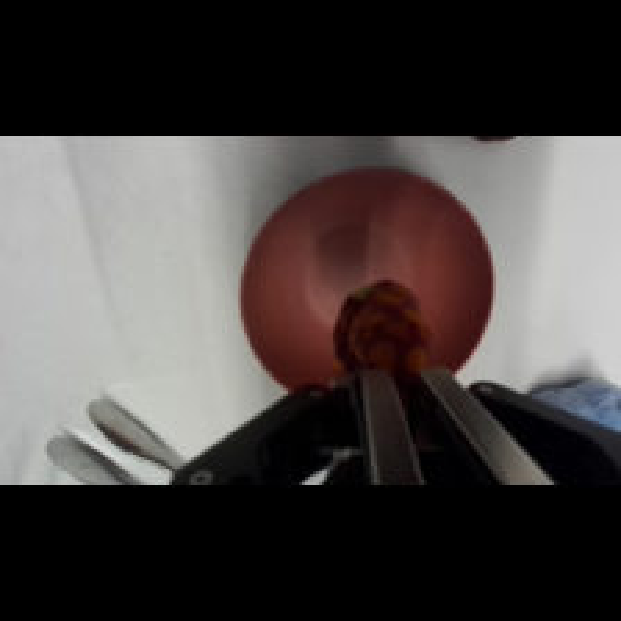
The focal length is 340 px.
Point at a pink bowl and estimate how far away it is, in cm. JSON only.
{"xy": [345, 234], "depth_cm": 26.9}
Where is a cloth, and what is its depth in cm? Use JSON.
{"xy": [597, 403], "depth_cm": 27.5}
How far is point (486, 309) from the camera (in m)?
0.231
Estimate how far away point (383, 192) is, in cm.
23.1
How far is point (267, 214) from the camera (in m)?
0.267
